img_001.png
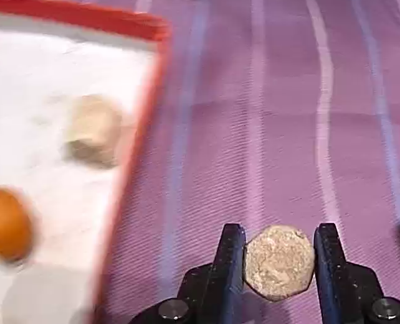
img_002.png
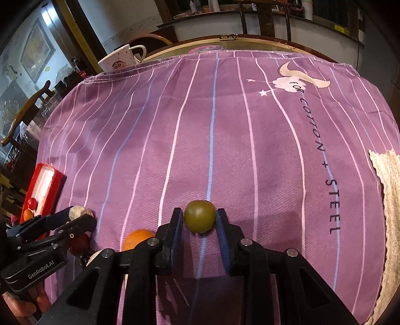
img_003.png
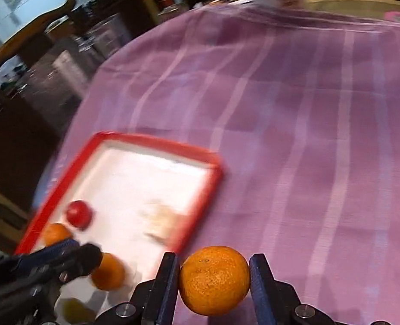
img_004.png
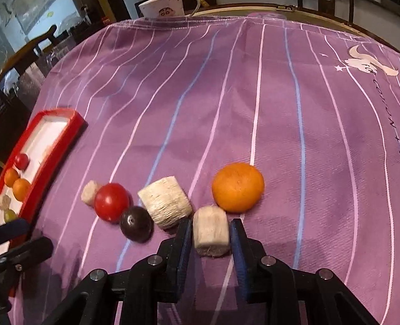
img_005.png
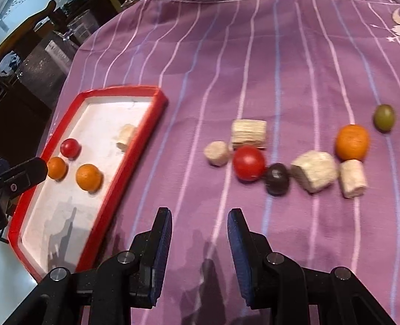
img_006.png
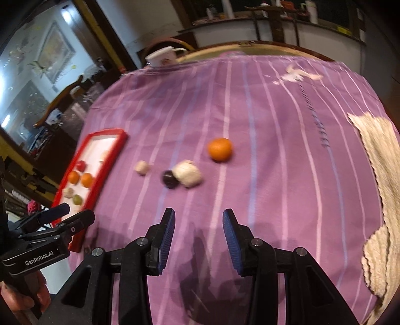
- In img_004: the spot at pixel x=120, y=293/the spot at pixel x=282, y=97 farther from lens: The spot at pixel x=282, y=97.
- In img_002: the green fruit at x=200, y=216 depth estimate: 4.4 in.
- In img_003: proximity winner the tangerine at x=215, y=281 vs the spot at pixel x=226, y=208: The tangerine at x=215, y=281.
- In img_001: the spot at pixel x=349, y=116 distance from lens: 8.9 in.
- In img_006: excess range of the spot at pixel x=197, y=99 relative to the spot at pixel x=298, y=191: 6.3 in.
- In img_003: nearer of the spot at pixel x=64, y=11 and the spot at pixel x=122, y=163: The spot at pixel x=122, y=163.
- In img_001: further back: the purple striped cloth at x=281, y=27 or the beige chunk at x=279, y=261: The purple striped cloth.
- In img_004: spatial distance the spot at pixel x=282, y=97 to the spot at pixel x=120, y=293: 8.2 in.
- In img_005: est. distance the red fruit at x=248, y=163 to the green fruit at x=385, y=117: 6.0 in.
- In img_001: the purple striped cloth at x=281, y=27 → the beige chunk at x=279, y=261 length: 7.9 in.
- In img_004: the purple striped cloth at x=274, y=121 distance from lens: 6.5 in.
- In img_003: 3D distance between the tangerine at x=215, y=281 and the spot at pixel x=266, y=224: 4.4 in.
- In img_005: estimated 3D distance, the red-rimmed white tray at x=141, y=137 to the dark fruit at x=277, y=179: 6.3 in.
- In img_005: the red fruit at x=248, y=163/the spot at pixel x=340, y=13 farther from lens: The spot at pixel x=340, y=13.
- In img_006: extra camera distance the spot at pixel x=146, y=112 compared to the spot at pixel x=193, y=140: 4.2 in.
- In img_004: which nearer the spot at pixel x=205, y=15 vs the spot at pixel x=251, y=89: The spot at pixel x=251, y=89.
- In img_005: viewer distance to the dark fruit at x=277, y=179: 7.1 in.
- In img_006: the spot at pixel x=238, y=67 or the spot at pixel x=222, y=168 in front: The spot at pixel x=222, y=168.
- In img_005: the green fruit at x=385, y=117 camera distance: 6.6 in.
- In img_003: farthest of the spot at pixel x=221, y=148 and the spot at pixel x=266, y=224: The spot at pixel x=221, y=148.
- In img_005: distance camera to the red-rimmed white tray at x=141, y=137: 10.2 in.
